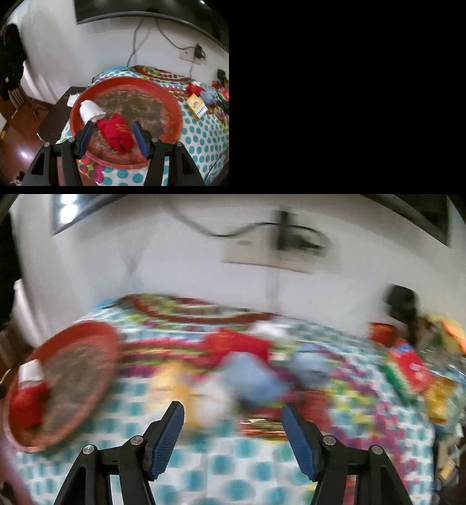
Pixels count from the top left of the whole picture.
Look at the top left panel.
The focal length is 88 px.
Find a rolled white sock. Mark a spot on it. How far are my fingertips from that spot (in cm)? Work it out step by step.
Where the fingertips would meet: pixel (112, 121), depth ≈ 13.1 cm
Rolled white sock: pixel (90, 111), depth ≈ 22.1 cm
Ahead = object depth - fingertip depth = 22.1 - 13.1 = 9.0 cm
Right of the fingertips ≈ -5.8 cm
Down from the fingertips ≈ -0.1 cm
Distance = √(ahead² + right² + down²) = √(9.0² + (-5.8)² + (-0.1)²) = 10.7 cm
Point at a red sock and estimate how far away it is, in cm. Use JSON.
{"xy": [117, 133], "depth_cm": 15.8}
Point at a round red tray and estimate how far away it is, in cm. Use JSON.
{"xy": [176, 106], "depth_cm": 21.7}
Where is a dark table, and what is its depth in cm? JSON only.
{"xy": [57, 112], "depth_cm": 48.4}
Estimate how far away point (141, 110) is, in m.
0.266
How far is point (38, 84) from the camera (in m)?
0.907
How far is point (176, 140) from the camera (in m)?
0.138
